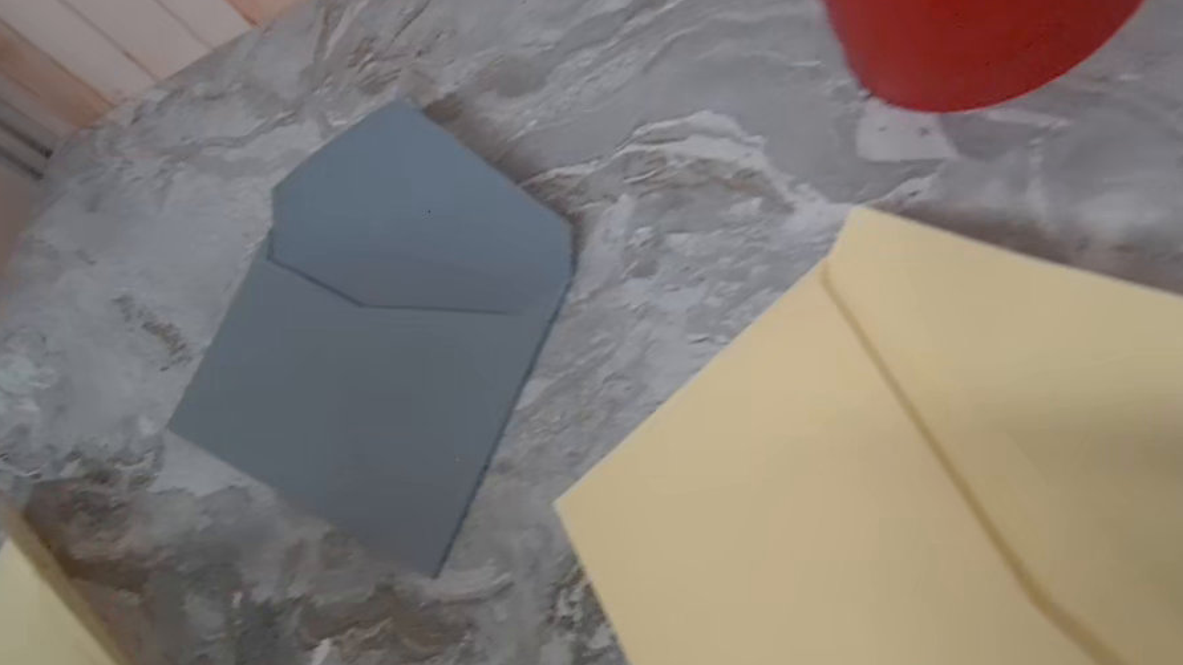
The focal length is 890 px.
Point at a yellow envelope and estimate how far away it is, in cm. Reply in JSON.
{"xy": [1052, 649], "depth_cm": 19.8}
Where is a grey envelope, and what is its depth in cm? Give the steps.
Pixel: (369, 356)
Endpoints: (301, 503), (463, 147)
Size in the image = sqrt((463 - 301)^2 + (503 - 147)^2) = 391 px
True size ≈ 16.3 cm
Depth = focal length * true size / size in the image = 890 * 16.3 / 391 = 37.1 cm
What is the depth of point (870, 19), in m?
0.249
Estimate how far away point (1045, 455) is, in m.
0.214
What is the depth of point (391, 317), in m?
0.384
